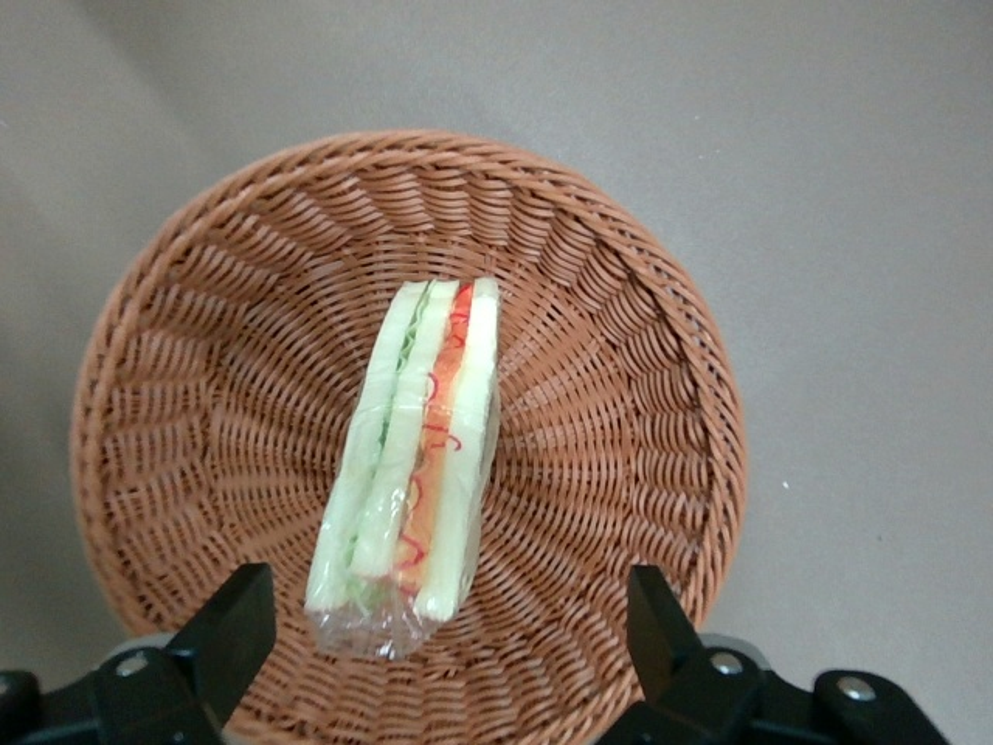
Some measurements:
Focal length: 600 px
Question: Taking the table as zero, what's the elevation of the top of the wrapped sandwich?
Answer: 13.3 centimeters.

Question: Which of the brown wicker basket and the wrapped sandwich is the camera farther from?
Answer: The brown wicker basket.

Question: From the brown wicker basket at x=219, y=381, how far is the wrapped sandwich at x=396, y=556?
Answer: 16.1 centimeters.

